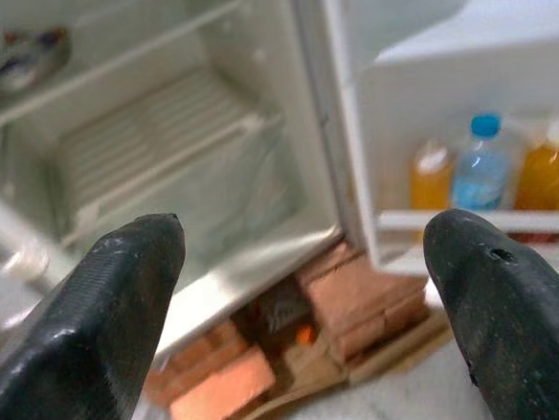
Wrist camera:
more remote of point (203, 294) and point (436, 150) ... Point (203, 294).
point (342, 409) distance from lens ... 74 centimeters.
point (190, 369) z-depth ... 73 centimeters.
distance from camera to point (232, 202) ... 68 centimeters.
